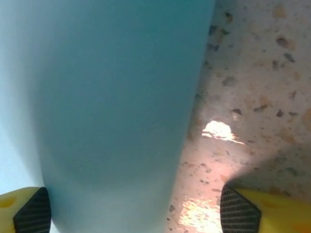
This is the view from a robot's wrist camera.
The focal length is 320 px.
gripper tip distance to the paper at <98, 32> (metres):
0.050
